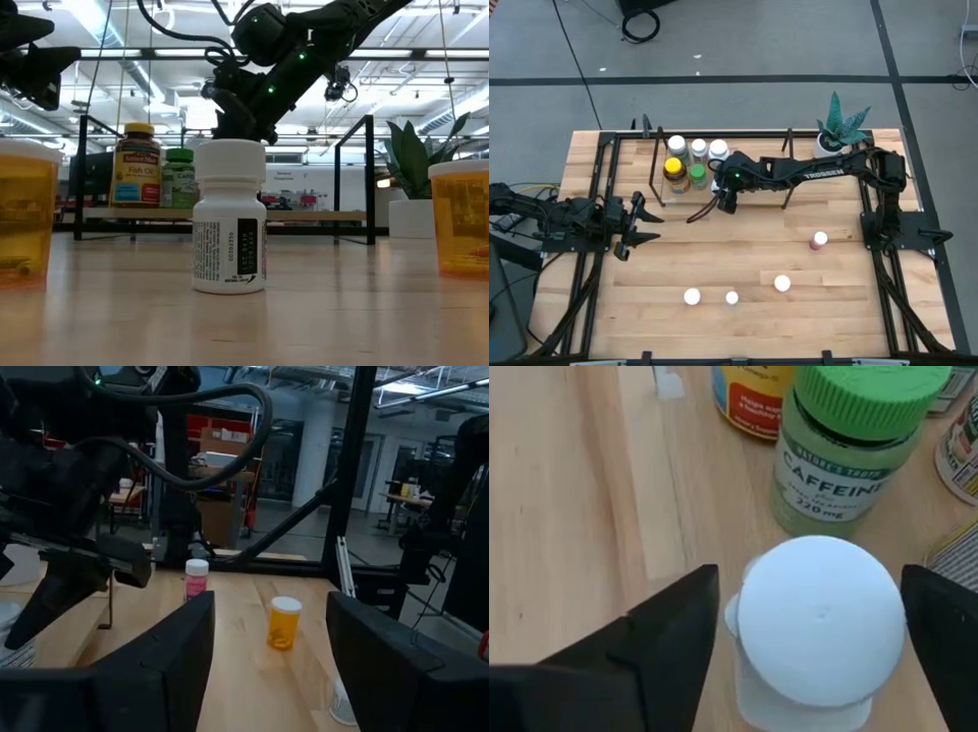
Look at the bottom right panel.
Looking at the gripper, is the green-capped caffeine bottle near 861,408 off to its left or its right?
Confirmed: right.
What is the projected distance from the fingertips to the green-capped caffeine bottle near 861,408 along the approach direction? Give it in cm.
That'd be 2.1 centimeters.
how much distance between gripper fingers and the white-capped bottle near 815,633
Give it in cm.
The gap is 2.3 centimeters.
